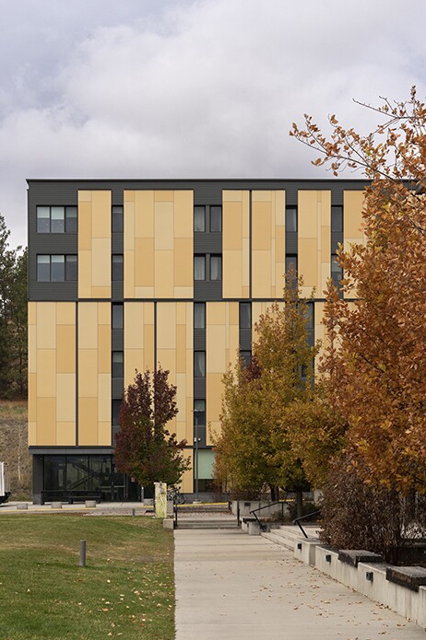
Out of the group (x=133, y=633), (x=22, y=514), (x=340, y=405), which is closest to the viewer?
(x=133, y=633)

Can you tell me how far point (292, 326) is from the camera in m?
36.5

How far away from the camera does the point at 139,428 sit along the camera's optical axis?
2040 inches

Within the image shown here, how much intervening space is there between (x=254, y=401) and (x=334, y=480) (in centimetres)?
1448

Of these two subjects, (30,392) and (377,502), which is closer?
(377,502)

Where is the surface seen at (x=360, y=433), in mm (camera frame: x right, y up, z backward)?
(2336, -1790, -14673)

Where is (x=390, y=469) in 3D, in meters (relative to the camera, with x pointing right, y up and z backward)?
(2.78, -2.34, -14.53)

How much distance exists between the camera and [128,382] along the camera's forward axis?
222ft

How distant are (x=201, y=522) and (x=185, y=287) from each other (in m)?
29.0

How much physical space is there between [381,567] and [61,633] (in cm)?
652

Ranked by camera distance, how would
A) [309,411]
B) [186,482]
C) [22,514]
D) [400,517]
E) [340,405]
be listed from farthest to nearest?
[186,482] > [22,514] > [309,411] > [400,517] > [340,405]

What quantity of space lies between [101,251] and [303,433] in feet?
150

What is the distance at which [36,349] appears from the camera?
67.6 metres

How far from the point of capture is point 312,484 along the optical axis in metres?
31.7

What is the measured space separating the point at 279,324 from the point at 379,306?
74.2 ft

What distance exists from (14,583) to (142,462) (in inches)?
1352

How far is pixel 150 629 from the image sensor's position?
43.8 ft

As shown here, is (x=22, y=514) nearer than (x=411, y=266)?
No

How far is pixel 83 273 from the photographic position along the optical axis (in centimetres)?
6824

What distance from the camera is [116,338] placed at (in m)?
68.4

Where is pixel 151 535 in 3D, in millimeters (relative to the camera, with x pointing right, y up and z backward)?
(-2319, -8160, -35178)

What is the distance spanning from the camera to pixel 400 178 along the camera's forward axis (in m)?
13.0

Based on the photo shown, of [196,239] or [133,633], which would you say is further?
[196,239]
